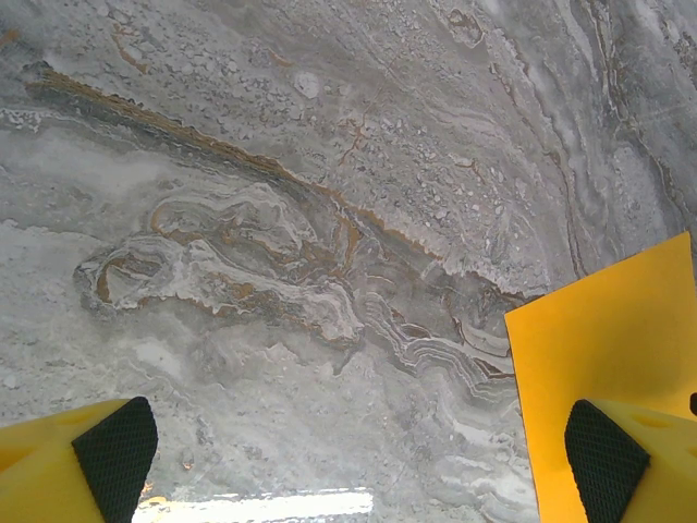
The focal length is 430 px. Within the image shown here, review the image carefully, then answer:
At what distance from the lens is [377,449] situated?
0.608 ft

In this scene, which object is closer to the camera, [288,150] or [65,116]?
[65,116]

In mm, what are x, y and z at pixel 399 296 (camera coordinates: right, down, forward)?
(20, 15, 190)

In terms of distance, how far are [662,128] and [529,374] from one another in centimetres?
20.9

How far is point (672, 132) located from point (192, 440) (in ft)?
1.171

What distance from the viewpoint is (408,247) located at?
19.2 centimetres

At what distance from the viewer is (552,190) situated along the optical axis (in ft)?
0.785

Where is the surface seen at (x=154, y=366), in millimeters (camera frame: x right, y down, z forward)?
(-67, 35, 143)

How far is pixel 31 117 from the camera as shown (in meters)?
0.127

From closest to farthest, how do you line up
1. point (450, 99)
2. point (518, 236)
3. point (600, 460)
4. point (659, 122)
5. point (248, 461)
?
1. point (600, 460)
2. point (248, 461)
3. point (450, 99)
4. point (518, 236)
5. point (659, 122)

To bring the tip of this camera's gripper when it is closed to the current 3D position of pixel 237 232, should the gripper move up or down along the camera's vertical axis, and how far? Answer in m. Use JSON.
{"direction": "up", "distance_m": 0.046}

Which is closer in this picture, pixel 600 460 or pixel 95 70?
pixel 600 460

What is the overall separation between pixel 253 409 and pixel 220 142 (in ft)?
0.324

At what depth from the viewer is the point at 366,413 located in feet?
0.598

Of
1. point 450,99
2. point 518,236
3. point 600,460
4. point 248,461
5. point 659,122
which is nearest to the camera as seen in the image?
point 600,460

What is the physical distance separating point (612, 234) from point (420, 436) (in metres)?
0.179

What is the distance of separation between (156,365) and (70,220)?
0.054 metres

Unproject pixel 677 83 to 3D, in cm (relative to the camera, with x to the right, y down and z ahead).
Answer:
(23.3, -12.8, 30.4)

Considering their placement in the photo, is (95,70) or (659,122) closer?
(95,70)

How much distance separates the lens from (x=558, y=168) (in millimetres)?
241

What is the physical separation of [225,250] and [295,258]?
27mm

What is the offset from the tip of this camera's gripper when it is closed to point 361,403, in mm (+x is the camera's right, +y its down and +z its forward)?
(2, 25, 88)

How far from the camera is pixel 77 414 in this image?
0.081m

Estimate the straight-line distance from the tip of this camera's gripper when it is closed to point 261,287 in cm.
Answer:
8.1

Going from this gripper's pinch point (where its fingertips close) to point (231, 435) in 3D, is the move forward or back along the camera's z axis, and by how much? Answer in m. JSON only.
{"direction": "forward", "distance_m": 0.063}

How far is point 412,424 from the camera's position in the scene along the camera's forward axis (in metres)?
0.194

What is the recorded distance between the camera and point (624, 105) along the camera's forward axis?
273 mm
